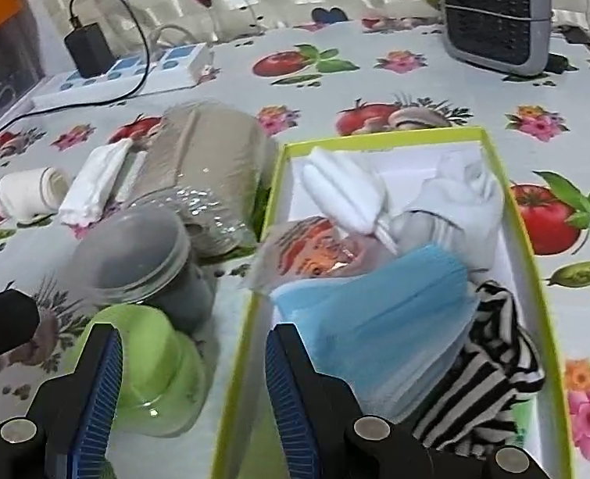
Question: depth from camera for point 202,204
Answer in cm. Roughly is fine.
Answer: Maybe 29 cm.

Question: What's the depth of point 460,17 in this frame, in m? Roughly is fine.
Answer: Looks like 0.42 m.

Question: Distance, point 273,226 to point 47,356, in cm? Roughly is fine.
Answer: Straight line: 17 cm.

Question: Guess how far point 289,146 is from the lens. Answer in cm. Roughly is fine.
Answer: Depth: 35 cm.

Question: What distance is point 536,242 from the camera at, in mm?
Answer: It's 284 mm away.

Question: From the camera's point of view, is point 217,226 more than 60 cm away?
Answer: No.

